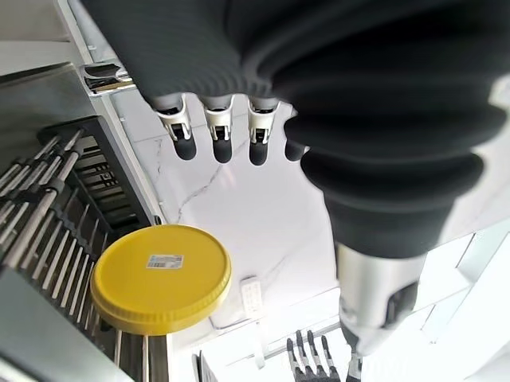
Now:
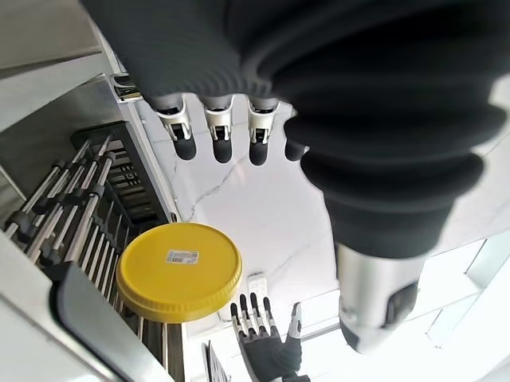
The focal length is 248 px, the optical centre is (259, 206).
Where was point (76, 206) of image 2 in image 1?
[31, 203]
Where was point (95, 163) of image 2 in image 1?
[59, 158]
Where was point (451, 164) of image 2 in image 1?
on the gripper
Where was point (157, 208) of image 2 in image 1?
[138, 210]
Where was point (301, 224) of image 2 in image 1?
[293, 224]
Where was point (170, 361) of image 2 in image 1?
[154, 377]
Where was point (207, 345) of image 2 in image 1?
[198, 356]
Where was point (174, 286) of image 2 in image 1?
[156, 294]
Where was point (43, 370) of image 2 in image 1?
out of view
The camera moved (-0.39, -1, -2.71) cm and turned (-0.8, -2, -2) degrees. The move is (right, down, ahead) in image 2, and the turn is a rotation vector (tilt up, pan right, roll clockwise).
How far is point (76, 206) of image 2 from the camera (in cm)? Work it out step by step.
In image 1: (31, 203)
Lens distortion: small
Corrected for the turn = (31, 203) rotated by (0.8, 2, 2) degrees = (47, 192)
Disparity in x = 47 - 76 = -29 px
Pixels from centre = 47 - 259 = -212 px
Depth = (focal length × move right - pixels from centre × move ahead) / disparity = (248 × (-0.39) - (-212) × (-2.71)) / (-29) = (-96.72 - 574.52) / (-29) = -671.24 / (-29) = 23.1 cm
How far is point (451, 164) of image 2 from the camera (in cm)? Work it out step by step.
In image 1: it moves with the camera, so can't triangulate
Estimated depth ≈ 5.3 cm
